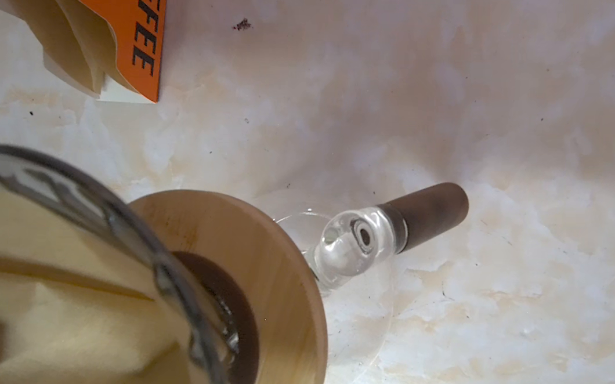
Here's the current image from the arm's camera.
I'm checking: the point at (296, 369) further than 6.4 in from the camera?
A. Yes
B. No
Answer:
B
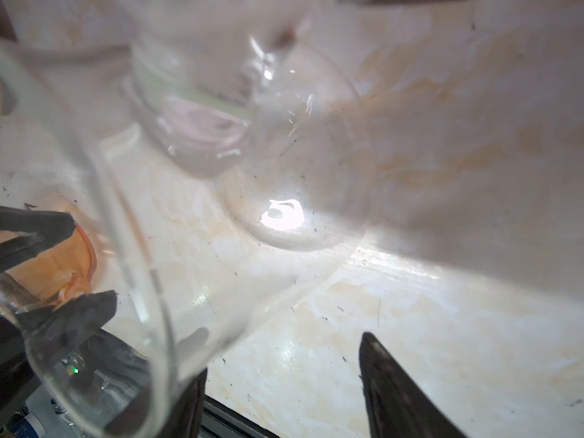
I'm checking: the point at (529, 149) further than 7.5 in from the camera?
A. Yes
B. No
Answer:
B
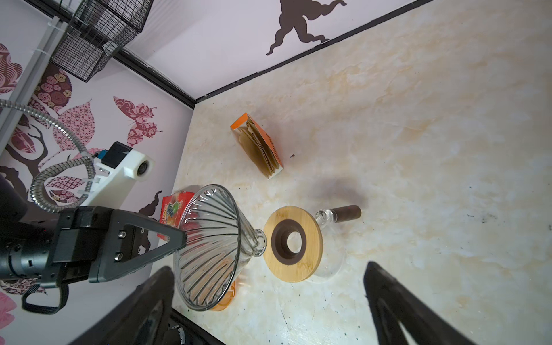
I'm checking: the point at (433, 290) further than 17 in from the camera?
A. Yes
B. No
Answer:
B
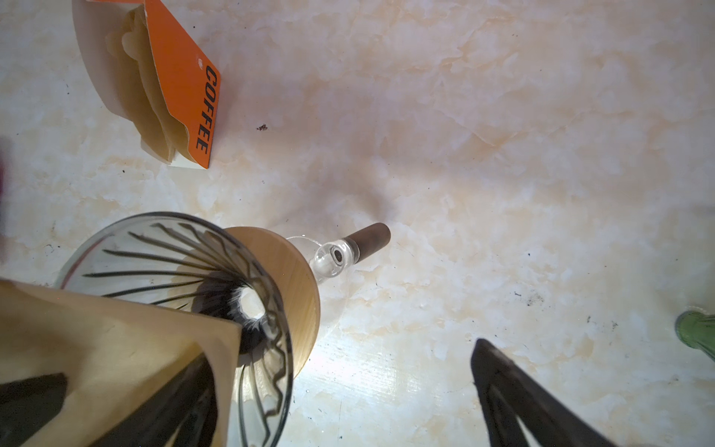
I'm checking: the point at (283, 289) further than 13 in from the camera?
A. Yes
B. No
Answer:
B
